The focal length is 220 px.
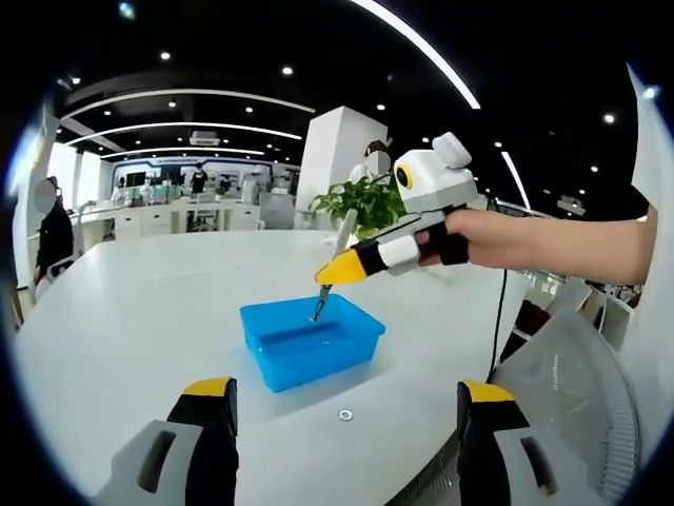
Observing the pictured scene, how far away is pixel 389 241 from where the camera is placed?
0.19 meters

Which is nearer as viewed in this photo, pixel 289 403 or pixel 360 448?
pixel 360 448

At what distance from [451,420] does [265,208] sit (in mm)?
2650

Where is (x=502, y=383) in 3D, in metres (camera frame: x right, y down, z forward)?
(0.230, 0.162, 0.244)

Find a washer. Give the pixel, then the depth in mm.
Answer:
(344,414), 205 mm

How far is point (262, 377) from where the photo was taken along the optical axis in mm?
232

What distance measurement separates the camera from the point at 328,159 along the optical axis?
2.81 m

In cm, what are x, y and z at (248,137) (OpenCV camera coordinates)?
(-220.4, -298.0, 379.7)

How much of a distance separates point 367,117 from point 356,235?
3010mm

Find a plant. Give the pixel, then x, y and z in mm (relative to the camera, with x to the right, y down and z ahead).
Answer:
(363, 206), at (48, -224, 705)

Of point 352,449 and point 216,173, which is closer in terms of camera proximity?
point 352,449

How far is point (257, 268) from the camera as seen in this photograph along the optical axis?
0.57 meters

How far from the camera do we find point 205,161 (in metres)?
3.61

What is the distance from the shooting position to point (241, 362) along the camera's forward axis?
0.813ft

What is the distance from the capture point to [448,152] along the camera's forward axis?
17.1 centimetres

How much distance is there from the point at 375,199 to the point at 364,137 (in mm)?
2832

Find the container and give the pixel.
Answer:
(311, 346)

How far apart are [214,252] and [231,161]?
4553 mm

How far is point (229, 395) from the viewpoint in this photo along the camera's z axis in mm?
78

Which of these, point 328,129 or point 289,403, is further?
point 328,129
